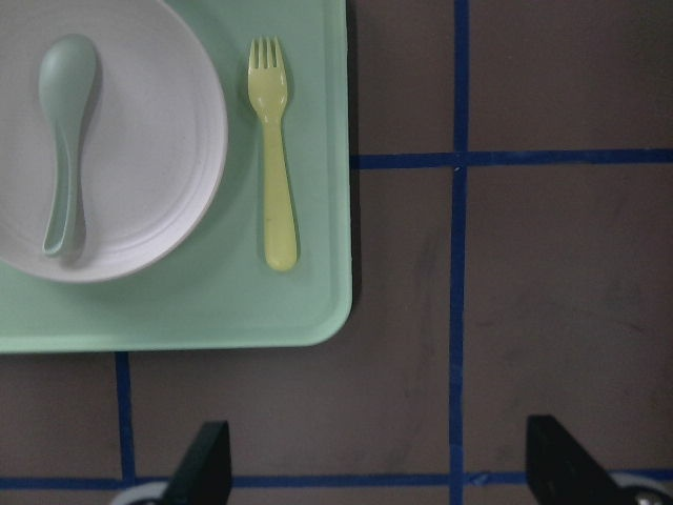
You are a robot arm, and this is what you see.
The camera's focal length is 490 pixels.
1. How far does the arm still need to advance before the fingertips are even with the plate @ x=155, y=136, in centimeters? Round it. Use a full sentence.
Only counting the approach direction, the plate @ x=155, y=136 is forward of the fingertip plane by 18 centimeters.
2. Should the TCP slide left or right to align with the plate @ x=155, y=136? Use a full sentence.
To line up with the plate @ x=155, y=136, the gripper must shift left.
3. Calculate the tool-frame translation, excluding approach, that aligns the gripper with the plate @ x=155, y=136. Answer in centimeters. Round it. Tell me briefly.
The gripper should go 14 centimeters left and 12 centimeters up.
